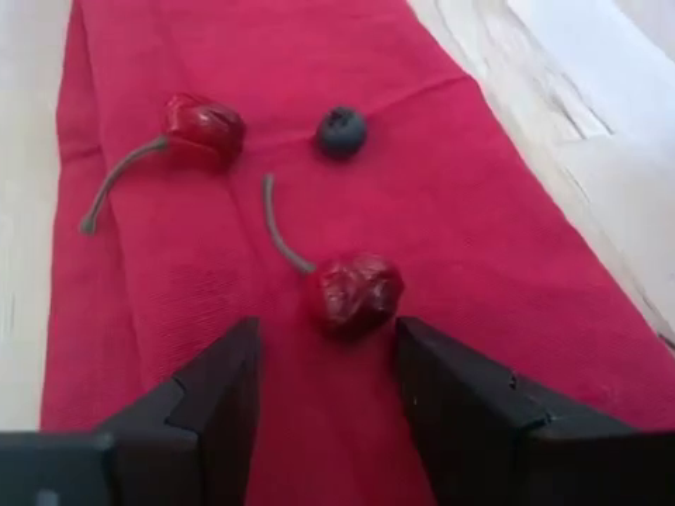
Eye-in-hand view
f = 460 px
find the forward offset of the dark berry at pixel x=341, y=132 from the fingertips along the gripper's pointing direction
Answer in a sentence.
Measured along the approach axis, the fingertips are short of the dark berry at pixel x=341, y=132 by 43 mm.
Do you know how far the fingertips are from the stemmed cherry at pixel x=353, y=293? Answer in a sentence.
Right now, the stemmed cherry at pixel x=353, y=293 is 12 mm from the gripper tips.
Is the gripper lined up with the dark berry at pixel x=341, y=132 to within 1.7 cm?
no
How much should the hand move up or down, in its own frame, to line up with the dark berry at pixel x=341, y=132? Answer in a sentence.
The TCP, moving up or down in the gripper's own frame to center on the dark berry at pixel x=341, y=132, needs to go 42 mm up.
